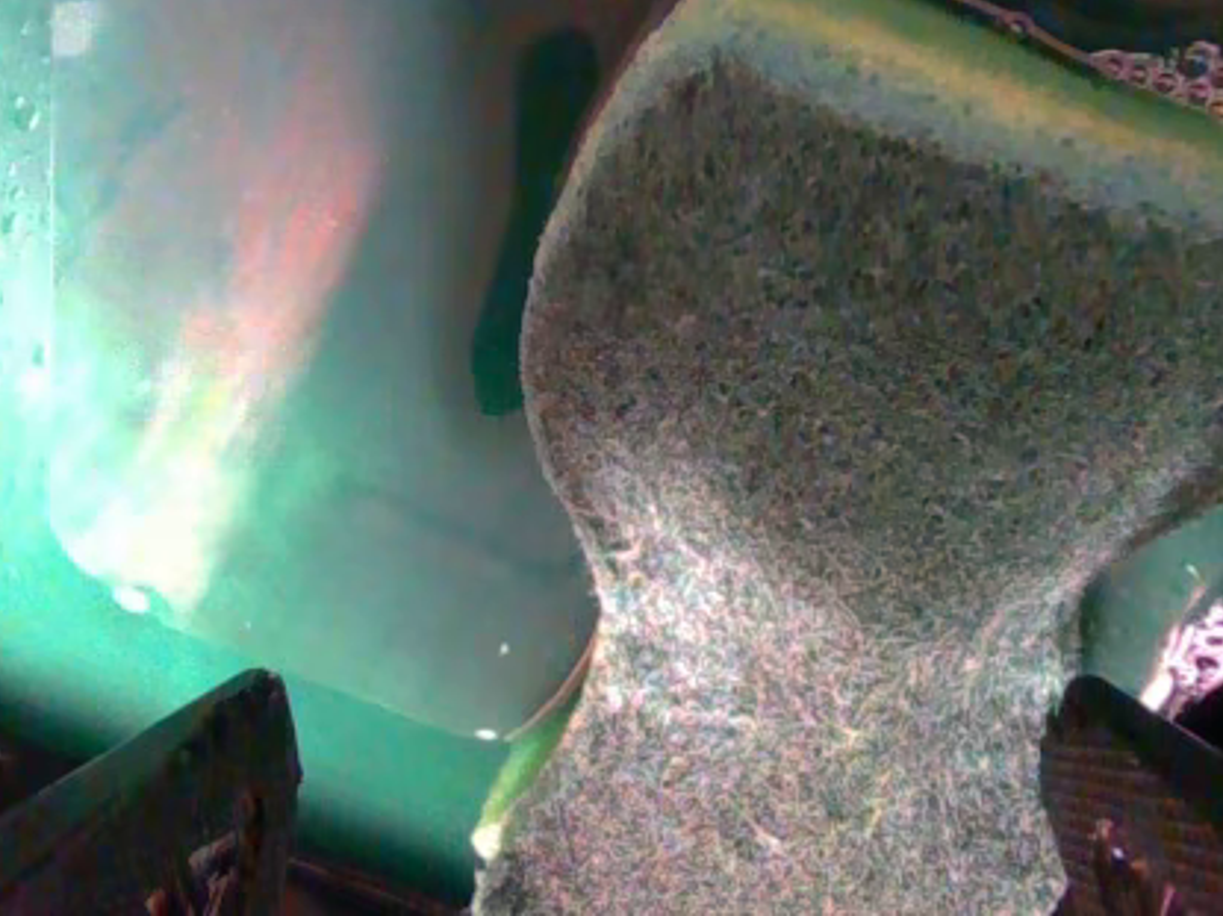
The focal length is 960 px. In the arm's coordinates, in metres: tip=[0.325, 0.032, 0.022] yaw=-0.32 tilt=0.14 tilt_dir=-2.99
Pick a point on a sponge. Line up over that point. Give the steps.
Sponge: pixel (953, 310)
Spot straight below the gripper: (664, 695)
Offset right in the picture ≈ 0.021 m
Offset up in the picture ≈ 0.048 m
Picture right, in the arm's axes = (cos(yaw), sin(yaw)) = (cos(-0.32), sin(-0.32)) = (0.949, -0.315)
Picture up, in the arm's axes = (-sin(yaw), cos(yaw)) = (0.315, 0.949)
Move = offset right × picture right + offset up × picture up = 0.021 × (0.949, -0.315) + 0.048 × (0.315, 0.949) = (0.035, 0.039) m
Target = tip + move = (0.325, 0.032) + (0.035, 0.039) = (0.360, 0.071) m
Length of the move = √(0.035² + 0.039²) = 0.052 m
Already lined up (within 0.02 m)? 0.052 ≥ 0.02, so no
